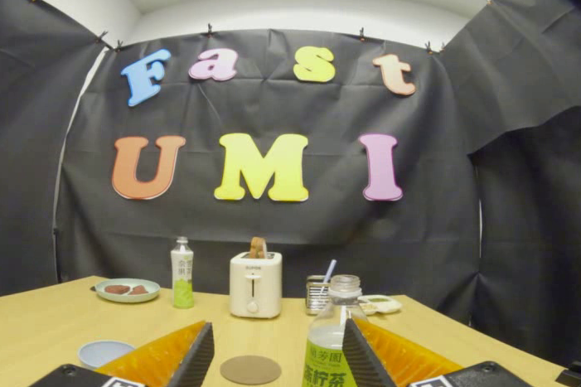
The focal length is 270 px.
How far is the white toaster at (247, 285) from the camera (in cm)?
61.8
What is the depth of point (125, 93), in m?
0.989
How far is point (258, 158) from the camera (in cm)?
94.2
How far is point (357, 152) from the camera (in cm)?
90.0
